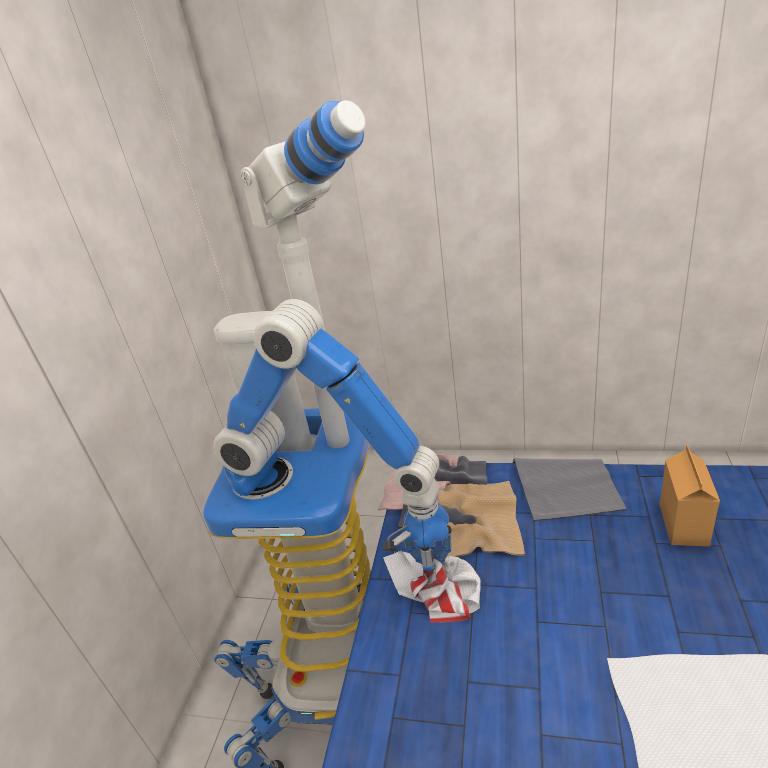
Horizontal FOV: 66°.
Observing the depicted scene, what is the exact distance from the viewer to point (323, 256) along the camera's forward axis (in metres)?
2.404

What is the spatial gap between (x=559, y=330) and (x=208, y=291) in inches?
54.30

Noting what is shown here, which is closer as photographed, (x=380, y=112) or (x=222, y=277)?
(x=380, y=112)

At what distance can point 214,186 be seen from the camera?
2183 mm

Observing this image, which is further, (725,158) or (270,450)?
(725,158)

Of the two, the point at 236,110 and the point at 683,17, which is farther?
the point at 236,110

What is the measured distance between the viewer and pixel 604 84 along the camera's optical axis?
189.2 centimetres

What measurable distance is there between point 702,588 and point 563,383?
139.9 centimetres

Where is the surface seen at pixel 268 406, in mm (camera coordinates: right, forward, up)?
(-220, 1122, -43)

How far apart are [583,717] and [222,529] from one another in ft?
2.518

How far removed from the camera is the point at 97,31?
5.226 feet

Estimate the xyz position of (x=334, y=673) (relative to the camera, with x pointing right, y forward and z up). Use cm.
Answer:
(-13.9, 165.0, -81.3)

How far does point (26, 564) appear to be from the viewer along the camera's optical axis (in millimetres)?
1331

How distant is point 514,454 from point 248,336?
5.924ft

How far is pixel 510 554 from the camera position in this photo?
52.60 inches

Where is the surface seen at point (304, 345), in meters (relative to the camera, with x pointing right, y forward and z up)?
(-0.135, 1.002, 0.066)

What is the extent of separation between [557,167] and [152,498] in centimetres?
173.3

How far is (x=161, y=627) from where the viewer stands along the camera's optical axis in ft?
5.950

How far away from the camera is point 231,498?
49.61 inches

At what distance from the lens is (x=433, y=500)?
1.131m

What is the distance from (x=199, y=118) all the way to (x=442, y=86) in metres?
0.862

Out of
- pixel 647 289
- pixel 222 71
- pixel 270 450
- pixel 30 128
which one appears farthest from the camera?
pixel 647 289

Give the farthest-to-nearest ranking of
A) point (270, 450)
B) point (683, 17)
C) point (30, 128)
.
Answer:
point (683, 17), point (30, 128), point (270, 450)
